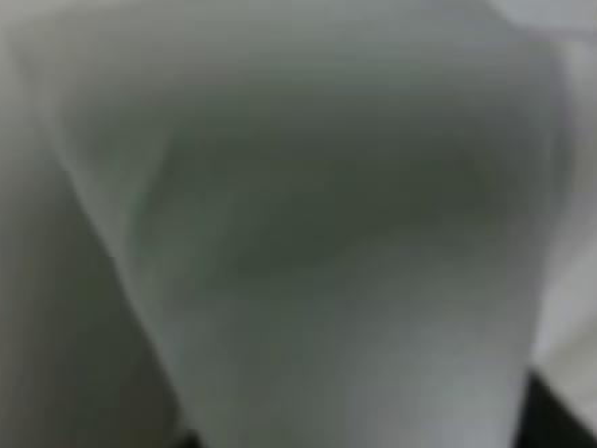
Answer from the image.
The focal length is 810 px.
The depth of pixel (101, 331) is 12.8 centimeters.
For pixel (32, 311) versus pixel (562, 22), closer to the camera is pixel (32, 311).
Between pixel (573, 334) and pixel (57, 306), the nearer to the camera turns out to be pixel (57, 306).
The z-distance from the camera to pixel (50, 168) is 11.9 centimeters.
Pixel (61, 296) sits 12.5 centimeters from the camera.
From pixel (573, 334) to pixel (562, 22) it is 6.9 centimeters.
